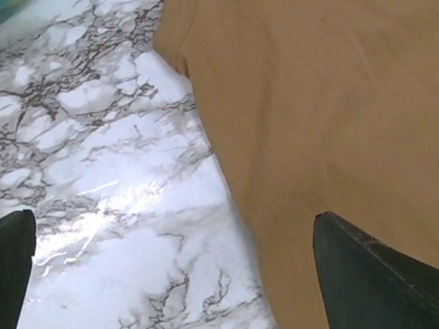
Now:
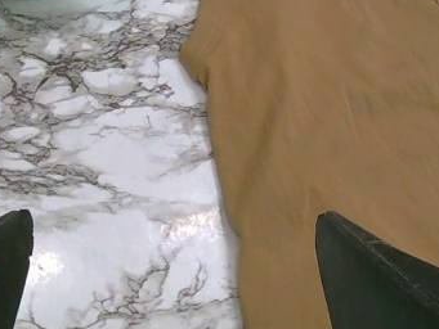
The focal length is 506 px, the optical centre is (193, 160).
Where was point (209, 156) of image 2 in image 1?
[209, 151]
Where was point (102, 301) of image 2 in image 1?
[129, 326]
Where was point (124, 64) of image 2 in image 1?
[98, 74]
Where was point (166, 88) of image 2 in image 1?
[148, 87]
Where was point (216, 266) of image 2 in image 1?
[238, 268]
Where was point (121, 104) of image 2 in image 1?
[105, 120]
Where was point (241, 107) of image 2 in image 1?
[233, 89]
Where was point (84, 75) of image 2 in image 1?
[60, 98]
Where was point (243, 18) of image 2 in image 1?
out of view
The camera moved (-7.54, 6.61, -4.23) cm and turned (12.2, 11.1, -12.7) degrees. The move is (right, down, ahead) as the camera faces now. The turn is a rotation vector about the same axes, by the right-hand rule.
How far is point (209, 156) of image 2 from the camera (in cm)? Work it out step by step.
In image 1: (209, 151)
Lens distortion: small
Without the rotation = (209, 151) rotated by (-12.2, -11.1, 12.7) degrees = (99, 253)
Shift in x = 99 − 209 = -110 px
Pixels from centre = 99 − 193 = -94 px
Depth = (focal length × move right − pixels from centre × move ahead) / shift = (506 × (-7.54) − (-94) × (-4.23)) / (-110) = (-3815.24 − 397.62) / (-110) = -4212.86 / (-110) = 38.3 cm
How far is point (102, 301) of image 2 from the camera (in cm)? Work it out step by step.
In image 1: (129, 326)
Lens distortion: small
Without the rotation = (129, 326) rotated by (-12.2, -11.1, 12.7) degrees = (-41, 436)
Shift in x = -41 − 102 = -143 px
Pixels from centre = -41 − 193 = -234 px
Depth = (focal length × move right − pixels from centre × move ahead) / shift = (506 × (-7.54) − (-234) × (-4.23)) / (-143) = (-3815.24 − 989.82) / (-143) = -4805.06 / (-143) = 33.6 cm
